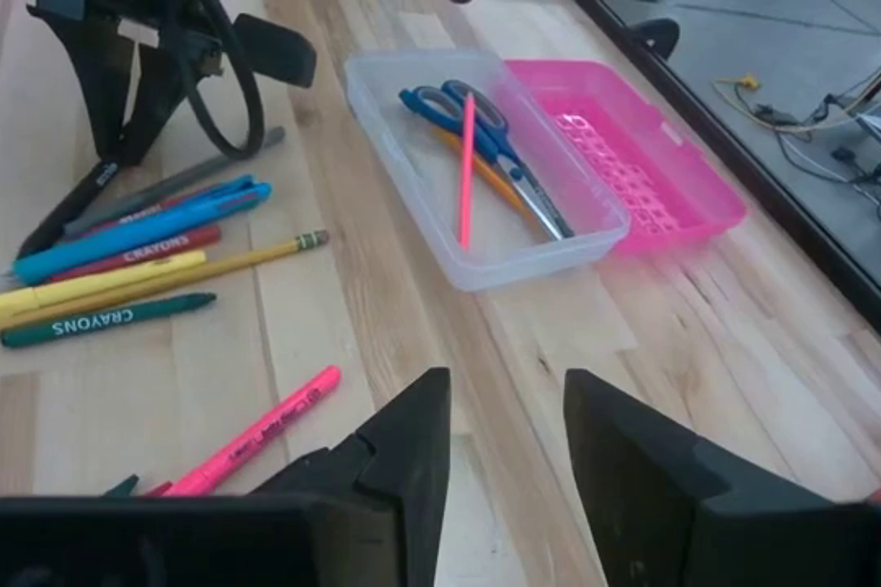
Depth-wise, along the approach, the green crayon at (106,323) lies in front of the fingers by 131 mm.
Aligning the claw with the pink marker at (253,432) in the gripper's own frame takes 100 mm to the left and 80 mm down.
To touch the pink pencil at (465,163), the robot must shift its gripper 6 mm to the left, 13 mm up and 289 mm forward.
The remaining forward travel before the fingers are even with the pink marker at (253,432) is 99 mm.
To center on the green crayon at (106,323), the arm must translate left.
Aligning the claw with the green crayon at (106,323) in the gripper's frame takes 177 mm to the left and 42 mm down.
